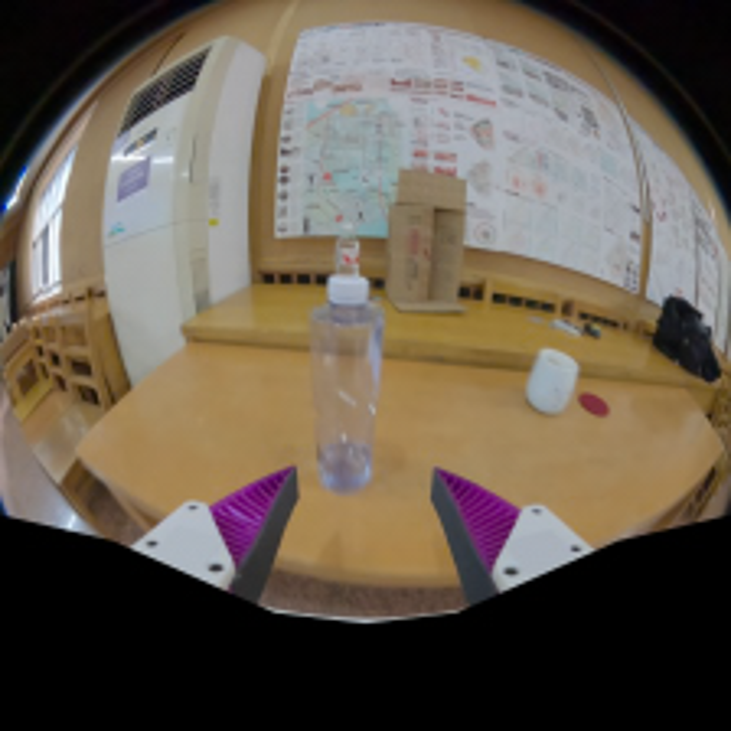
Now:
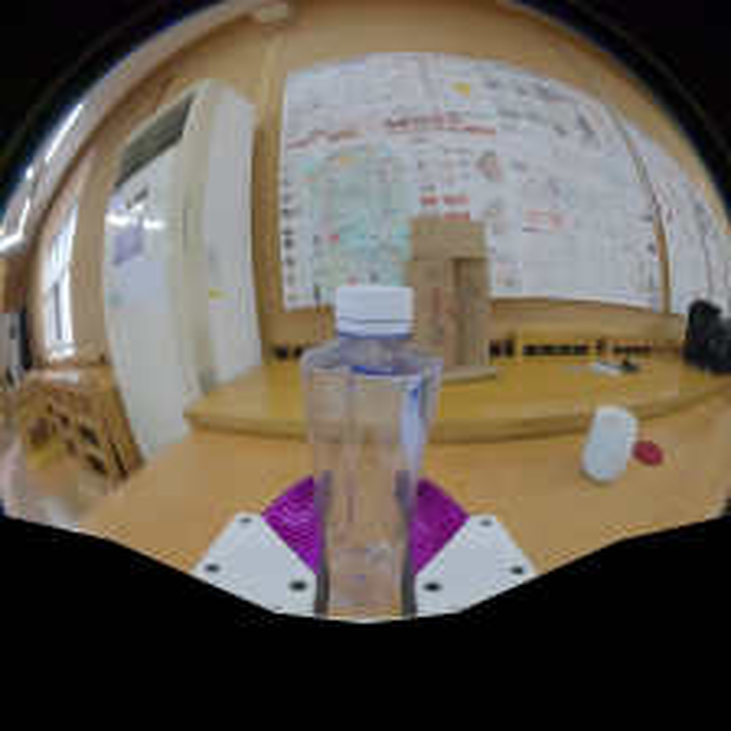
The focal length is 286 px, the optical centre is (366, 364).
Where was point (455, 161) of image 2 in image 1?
[450, 123]
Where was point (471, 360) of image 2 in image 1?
[440, 297]
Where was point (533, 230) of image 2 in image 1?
[515, 194]
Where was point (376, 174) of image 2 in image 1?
[374, 126]
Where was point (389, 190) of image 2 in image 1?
[385, 141]
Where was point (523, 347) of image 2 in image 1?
[492, 294]
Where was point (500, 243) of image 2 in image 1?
[481, 199]
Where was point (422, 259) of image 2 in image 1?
[406, 205]
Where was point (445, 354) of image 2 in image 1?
[417, 288]
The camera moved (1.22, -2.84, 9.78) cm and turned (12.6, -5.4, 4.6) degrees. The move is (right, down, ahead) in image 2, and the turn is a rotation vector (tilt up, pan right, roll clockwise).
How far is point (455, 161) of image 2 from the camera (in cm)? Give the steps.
Same point in image 1: (450, 123)
Lens distortion: too large to triangulate
Depth by eye ≈ 75.2 cm
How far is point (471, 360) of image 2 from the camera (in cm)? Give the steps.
Same point in image 1: (440, 297)
Lens distortion: small
With the camera's turn undone = (440, 297) rotated by (-12.6, 5.4, -4.6) degrees = (464, 353)
Shift in x = 464 − 471 = -7 px, too small to triangulate
Depth by eye ≈ 76.2 cm
